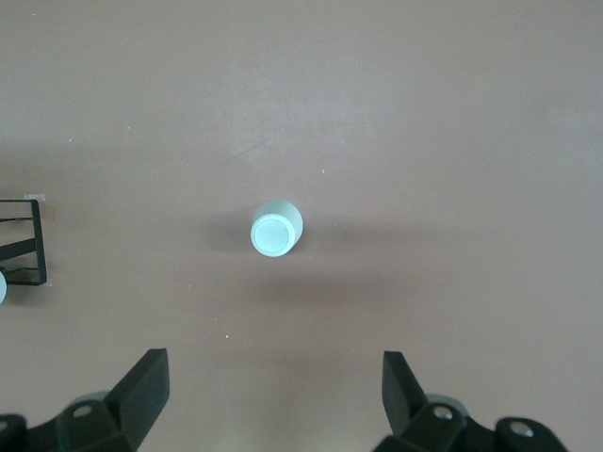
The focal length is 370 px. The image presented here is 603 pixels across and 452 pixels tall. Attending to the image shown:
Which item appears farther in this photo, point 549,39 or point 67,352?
point 67,352

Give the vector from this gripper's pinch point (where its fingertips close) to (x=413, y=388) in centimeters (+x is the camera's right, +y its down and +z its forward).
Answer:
(4.6, -0.7, -4.6)

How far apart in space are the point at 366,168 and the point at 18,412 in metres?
0.694

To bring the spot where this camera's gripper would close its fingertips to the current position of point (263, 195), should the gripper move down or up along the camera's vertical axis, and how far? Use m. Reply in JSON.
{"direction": "up", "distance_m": 0.107}

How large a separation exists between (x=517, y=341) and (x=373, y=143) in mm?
387

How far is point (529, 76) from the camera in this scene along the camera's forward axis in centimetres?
50.2

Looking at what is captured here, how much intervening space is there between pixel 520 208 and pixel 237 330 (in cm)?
46.7

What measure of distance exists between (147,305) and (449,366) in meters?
0.490

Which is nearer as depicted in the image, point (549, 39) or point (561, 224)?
point (549, 39)

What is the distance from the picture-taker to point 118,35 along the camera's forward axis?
49.9cm

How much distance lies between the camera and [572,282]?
0.553 m

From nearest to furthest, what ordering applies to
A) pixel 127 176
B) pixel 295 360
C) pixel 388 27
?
pixel 388 27 → pixel 127 176 → pixel 295 360

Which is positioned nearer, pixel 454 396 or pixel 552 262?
pixel 552 262

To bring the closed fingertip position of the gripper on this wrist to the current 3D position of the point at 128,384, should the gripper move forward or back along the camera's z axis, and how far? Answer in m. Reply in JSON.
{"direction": "back", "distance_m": 0.043}

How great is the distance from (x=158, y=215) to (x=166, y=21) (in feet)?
0.887

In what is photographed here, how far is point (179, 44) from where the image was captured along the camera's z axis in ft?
1.641

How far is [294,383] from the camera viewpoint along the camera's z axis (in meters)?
0.589

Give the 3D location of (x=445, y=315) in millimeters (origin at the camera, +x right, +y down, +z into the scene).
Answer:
(220, 138, 566)

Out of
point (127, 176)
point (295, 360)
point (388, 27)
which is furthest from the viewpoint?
point (295, 360)

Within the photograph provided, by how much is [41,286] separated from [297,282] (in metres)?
0.400

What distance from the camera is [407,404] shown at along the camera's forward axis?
11.4 cm

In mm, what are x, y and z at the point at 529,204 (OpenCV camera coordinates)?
(333, -33, 534)

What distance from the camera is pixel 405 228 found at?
0.542m

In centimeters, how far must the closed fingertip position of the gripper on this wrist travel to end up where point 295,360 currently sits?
44.5

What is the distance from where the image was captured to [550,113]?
0.511 meters

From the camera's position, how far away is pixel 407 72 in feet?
1.651

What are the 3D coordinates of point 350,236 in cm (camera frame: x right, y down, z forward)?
(7.0, 1.4, 54.6)
